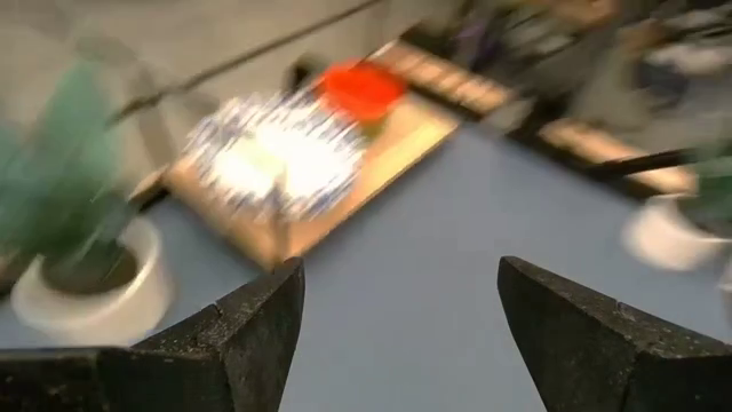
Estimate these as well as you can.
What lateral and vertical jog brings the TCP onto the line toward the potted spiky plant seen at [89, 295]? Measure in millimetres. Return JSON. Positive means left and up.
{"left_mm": 241, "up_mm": -114}
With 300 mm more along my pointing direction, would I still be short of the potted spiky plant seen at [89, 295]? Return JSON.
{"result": false}
